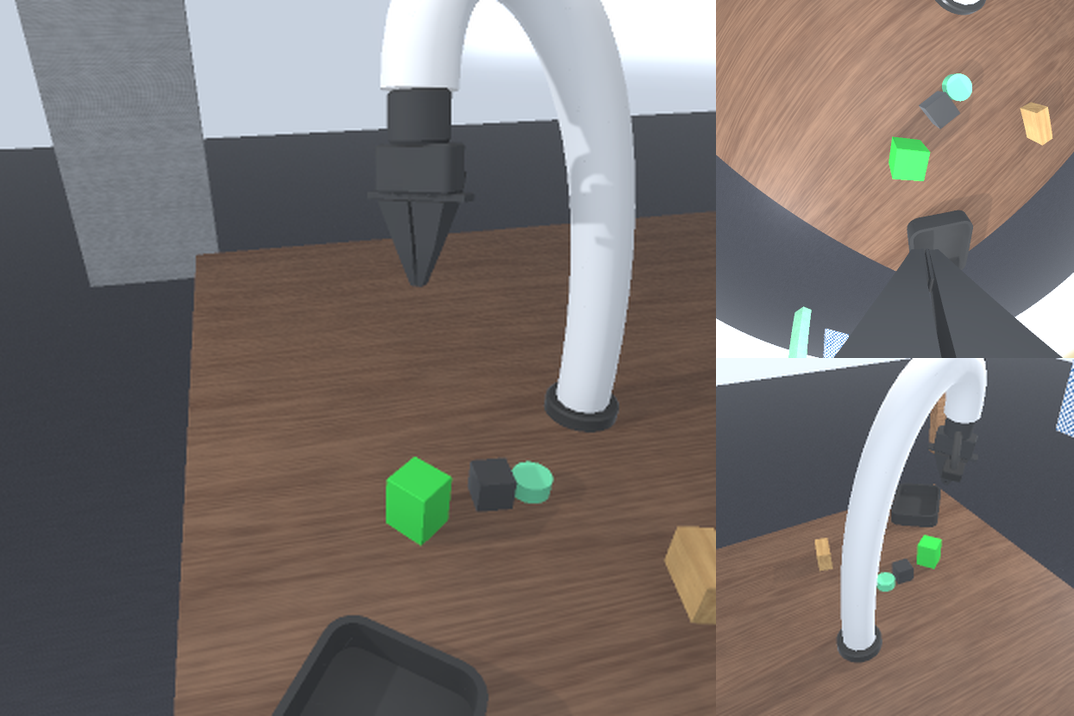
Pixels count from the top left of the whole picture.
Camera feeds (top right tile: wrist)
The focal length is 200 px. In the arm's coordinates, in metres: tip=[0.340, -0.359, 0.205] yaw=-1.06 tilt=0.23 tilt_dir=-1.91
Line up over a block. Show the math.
Block: at (908, 159)
Spot straight below the gripper: (884, 129)
Offset right in the picture ≈ 0.027 m
Offset up in the picture ≈ -0.027 m
Picture right, in the arm's axes = (cos(yaw), sin(yaw)) = (cos(-1.06), sin(-1.06)) = (0.489, -0.872)
Picture up, in the arm's axes = (-sin(yaw), cos(yaw)) = (0.872, 0.489)
Move = offset right * picture right + offset up * picture up = 0.027 * (0.489, -0.872) + (-0.027) * (0.872, 0.489) = (-0.010, -0.037) m
Goal = tip + move = (0.340, -0.359) + (-0.010, -0.037) = (0.330, -0.396) m
Length of the move = sqrt((-0.010)^2 + (-0.037)^2) = 0.038 m
Lined up already (within 0.02 m)? 0.038 >= 0.02, so no
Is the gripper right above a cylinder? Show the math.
Cylinder: at (958, 86)
Spot straight below the gripper: (884, 129)
Offset right in the picture ≈ 0.106 m
Offset up in the picture ≈ 0.077 m
Picture right, in the arm's axes = (cos(yaw), sin(yaw)) = (cos(-1.06), sin(-1.06)) = (0.489, -0.872)
Picture up, in the arm's axes = (-sin(yaw), cos(yaw)) = (0.872, 0.489)
Move = offset right * picture right + offset up * picture up = 0.106 * (0.489, -0.872) + 0.077 * (0.872, 0.489) = (0.119, -0.055) m
Goal = tip + move = (0.340, -0.359) + (0.119, -0.055) = (0.459, -0.414) m
Length of the move = sqrt(0.119^2 + (-0.055)^2) = 0.131 m
Lined up (within 0.02 m)? 0.131 >= 0.02, so no
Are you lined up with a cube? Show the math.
Cube: at (939, 108)
Spot straight below the gripper: (884, 129)
Offset right in the picture ≈ 0.074 m
Offset up in the picture ≈ 0.041 m
Picture right, in the arm's axes = (cos(yaw), sin(yaw)) = (cos(-1.06), sin(-1.06)) = (0.489, -0.872)
Picture up, in the arm's axes = (-sin(yaw), cos(yaw)) = (0.872, 0.489)
Move = offset right * picture right + offset up * picture up = 0.074 * (0.489, -0.872) + 0.041 * (0.872, 0.489) = (0.072, -0.044) m
Goal = tip + move = (0.340, -0.359) + (0.072, -0.044) = (0.412, -0.403) m
Length of the move = sqrt(0.072^2 + (-0.044)^2) = 0.084 m
Lined up (within 0.02 m)? 0.084 >= 0.02, so no
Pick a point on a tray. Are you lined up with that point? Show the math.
Tray: at (944, 237)
Spot straight below the gripper: (884, 129)
Offset right in the picture ≈ 0.139 m
Offset up in the picture ≈ -0.243 m
Picture right, in the arm's axes = (cos(yaw), sin(yaw)) = (cos(-1.06), sin(-1.06)) = (0.489, -0.872)
Picture up, in the arm's axes = (-sin(yaw), cos(yaw)) = (0.872, 0.489)
Move = offset right * picture right + offset up * picture up = 0.139 * (0.489, -0.872) + (-0.243) * (0.872, 0.489) = (-0.144, -0.240) m
Goal = tip + move = (0.340, -0.359) + (-0.144, -0.240) = (0.196, -0.599) m
Length of the move = sqrt((-0.144)^2 + (-0.240)^2) = 0.280 m
Lined up (within 0.02 m)? 0.280 >= 0.02, so no
